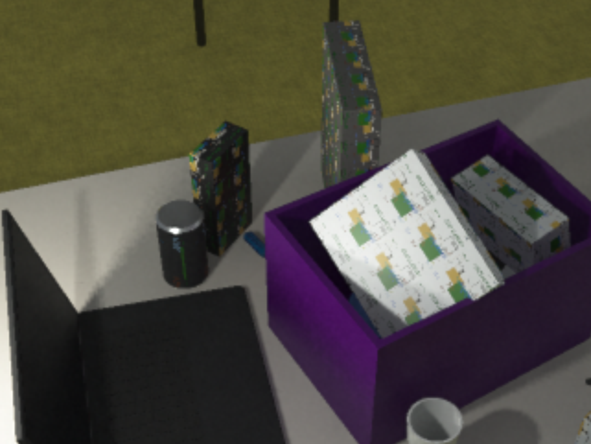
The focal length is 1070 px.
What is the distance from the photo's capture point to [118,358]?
146.3 centimetres

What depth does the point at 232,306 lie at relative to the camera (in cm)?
152.9

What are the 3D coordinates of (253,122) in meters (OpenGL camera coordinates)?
(-0.111, 0.263, -2.869)

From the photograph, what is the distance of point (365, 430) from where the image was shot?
1.332 m

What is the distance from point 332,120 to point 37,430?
61.5 centimetres

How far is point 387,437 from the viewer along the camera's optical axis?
1.349 meters

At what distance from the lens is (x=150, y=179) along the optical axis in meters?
1.741

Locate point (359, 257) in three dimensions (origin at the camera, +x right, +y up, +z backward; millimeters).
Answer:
(79, -43, -1312)

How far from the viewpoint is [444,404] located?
1.300m

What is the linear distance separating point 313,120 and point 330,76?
4.441ft

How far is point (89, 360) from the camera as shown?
1462 mm

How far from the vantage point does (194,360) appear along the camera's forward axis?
146.0cm

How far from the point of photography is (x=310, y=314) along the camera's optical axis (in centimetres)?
135.3

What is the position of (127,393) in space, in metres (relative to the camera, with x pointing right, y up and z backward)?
(-0.218, -0.224, -1.420)
